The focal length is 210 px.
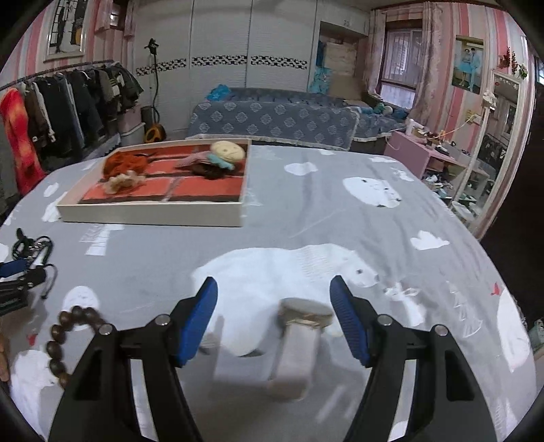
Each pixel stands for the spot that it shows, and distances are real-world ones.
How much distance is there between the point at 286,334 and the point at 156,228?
8.15 inches

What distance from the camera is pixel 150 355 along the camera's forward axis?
51mm

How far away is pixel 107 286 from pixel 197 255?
0.365 ft

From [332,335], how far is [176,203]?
0.209 m

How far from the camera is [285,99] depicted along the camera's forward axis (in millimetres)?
2681

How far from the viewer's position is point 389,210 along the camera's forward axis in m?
0.292

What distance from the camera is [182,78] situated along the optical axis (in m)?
2.539

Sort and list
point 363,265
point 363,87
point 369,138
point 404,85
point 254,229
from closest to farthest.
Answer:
point 363,265, point 254,229, point 369,138, point 404,85, point 363,87

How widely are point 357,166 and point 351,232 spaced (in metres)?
0.224

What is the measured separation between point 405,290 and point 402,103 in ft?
10.865

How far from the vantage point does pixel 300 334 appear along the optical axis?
11.3 cm

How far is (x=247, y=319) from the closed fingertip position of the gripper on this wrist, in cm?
5.8

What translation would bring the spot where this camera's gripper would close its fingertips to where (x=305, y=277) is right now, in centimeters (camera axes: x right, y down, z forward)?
(3.0, 1.6, 6.7)

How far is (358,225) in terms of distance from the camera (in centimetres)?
25.9

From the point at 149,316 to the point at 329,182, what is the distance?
1.058ft

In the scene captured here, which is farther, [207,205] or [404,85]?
[404,85]

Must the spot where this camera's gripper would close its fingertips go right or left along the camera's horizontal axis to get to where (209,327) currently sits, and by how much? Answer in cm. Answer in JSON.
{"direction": "left", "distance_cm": 5.2}

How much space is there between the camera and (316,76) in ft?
9.269

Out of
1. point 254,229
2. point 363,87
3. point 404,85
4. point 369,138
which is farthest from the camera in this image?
point 363,87

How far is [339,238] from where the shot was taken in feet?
0.787

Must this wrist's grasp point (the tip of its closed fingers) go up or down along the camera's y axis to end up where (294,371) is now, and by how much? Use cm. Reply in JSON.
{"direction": "down", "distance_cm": 4.8}

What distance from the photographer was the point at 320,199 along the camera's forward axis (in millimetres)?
302

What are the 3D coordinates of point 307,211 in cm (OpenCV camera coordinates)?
(4.7, -1.5, 27.7)

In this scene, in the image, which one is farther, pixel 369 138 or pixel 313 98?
pixel 313 98

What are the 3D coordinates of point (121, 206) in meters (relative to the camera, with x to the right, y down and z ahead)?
(-0.194, -0.021, 0.218)

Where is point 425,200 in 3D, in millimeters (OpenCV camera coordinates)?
(295, -44, 324)
